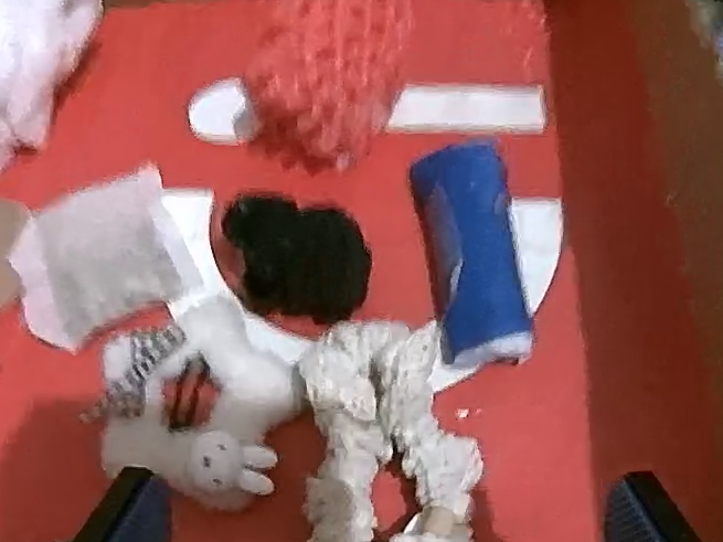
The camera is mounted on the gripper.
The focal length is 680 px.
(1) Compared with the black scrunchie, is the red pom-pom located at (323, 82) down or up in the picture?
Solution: Up.
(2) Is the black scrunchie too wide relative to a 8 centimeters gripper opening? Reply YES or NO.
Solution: NO.
